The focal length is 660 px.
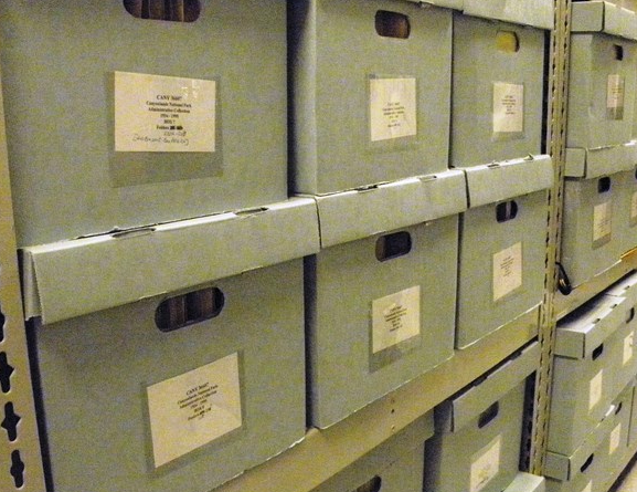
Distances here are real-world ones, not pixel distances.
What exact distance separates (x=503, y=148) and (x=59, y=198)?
0.72m

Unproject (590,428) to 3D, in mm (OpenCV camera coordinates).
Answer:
(589, 395, 1419)

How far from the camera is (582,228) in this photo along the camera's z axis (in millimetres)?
1249

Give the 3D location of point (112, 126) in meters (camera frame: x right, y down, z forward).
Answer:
(-0.16, -0.09, 0.49)

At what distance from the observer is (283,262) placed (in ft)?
2.10

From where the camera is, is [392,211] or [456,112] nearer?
[392,211]

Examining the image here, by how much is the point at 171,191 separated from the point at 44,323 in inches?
6.1

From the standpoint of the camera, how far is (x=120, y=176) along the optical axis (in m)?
0.50

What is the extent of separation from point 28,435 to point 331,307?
34 cm

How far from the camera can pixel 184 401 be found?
22.4 inches

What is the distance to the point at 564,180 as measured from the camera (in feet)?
4.03

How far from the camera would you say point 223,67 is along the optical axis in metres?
0.57

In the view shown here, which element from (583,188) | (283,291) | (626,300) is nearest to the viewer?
(283,291)

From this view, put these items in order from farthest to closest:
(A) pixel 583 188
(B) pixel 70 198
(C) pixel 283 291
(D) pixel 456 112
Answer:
(A) pixel 583 188, (D) pixel 456 112, (C) pixel 283 291, (B) pixel 70 198

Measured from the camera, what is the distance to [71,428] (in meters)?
0.49

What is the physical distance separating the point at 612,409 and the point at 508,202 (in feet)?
2.48

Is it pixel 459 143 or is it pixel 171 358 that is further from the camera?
pixel 459 143

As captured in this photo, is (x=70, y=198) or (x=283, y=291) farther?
(x=283, y=291)

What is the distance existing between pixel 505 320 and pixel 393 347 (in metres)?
0.32

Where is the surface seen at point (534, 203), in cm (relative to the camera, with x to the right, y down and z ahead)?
(36, -7, 111)

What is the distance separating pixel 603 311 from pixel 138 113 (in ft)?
3.87

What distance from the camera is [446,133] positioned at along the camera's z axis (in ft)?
2.82

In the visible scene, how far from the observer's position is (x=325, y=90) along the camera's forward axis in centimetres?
66
